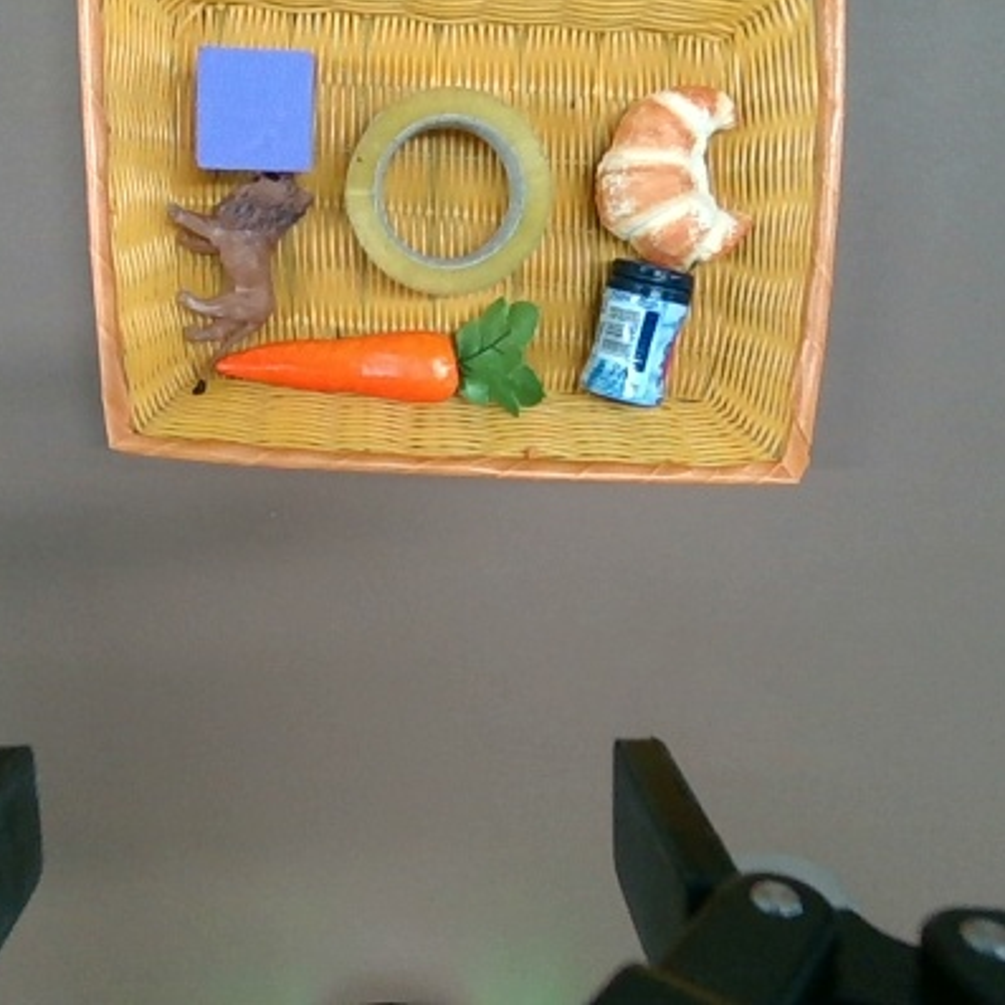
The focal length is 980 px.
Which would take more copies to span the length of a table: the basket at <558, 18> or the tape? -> The tape
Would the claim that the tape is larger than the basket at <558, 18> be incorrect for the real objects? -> Yes
